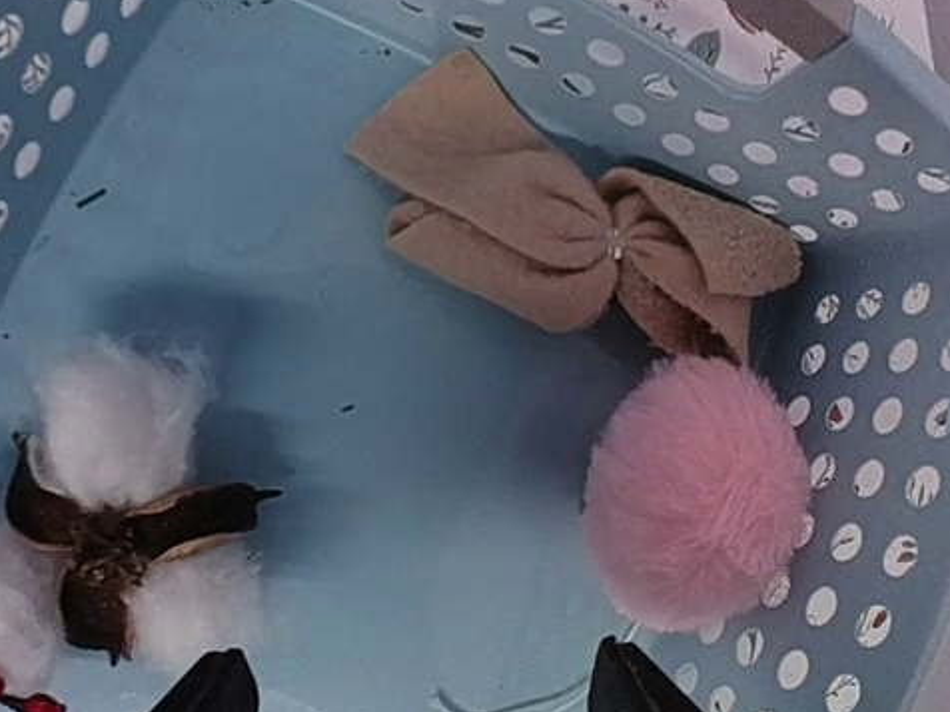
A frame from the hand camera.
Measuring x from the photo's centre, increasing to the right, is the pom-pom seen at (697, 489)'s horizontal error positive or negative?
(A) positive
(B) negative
A
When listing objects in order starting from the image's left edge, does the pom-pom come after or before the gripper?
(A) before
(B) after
B
